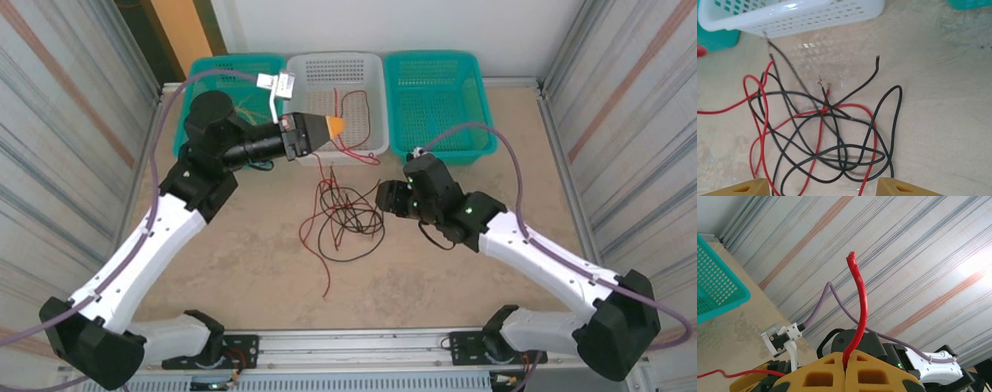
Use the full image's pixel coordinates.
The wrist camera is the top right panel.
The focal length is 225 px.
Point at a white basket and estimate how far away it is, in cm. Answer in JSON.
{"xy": [794, 7], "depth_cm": 22.3}
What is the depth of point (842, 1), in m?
0.228
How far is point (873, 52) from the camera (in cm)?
28.8
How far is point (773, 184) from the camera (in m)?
0.313
